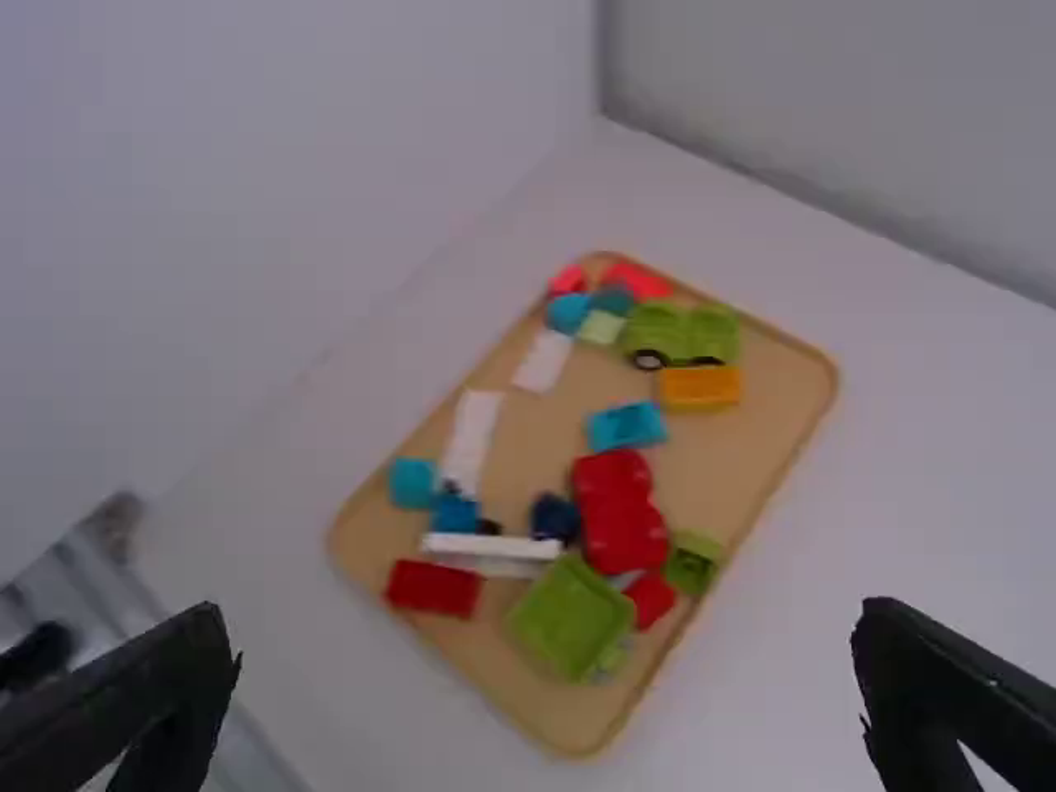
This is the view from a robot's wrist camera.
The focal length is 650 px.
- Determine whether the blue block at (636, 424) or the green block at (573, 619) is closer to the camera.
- The green block is in front.
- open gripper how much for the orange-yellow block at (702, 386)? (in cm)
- 3.5 cm or so.
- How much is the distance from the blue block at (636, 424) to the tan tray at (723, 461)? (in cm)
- 7.5 cm or so.
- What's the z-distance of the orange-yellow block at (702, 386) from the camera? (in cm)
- Close to 52.7 cm.
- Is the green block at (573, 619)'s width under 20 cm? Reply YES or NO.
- YES
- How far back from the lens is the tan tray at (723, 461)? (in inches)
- The camera is 20.2 in from the tan tray at (723, 461).
